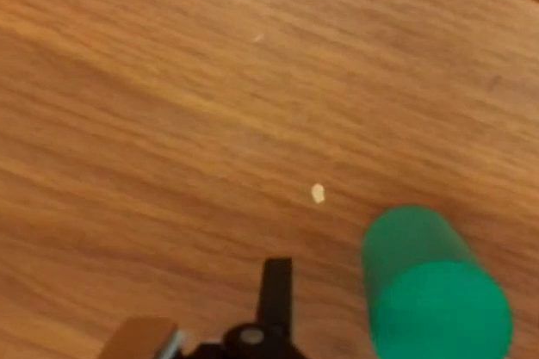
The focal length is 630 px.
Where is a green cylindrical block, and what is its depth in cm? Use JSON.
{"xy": [440, 311], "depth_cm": 13.4}
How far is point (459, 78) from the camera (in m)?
0.184
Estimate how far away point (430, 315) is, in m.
0.134
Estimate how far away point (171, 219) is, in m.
0.195
